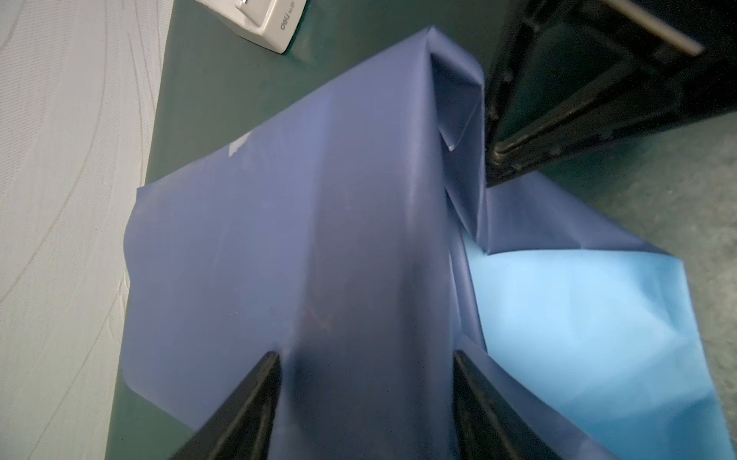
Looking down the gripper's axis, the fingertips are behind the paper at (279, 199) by 3.4 centimeters.
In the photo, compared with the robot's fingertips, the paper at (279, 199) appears higher.
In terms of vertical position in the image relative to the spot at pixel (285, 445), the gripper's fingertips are further up.
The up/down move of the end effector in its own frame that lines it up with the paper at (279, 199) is 4.9 centimeters up.
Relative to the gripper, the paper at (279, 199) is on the left.
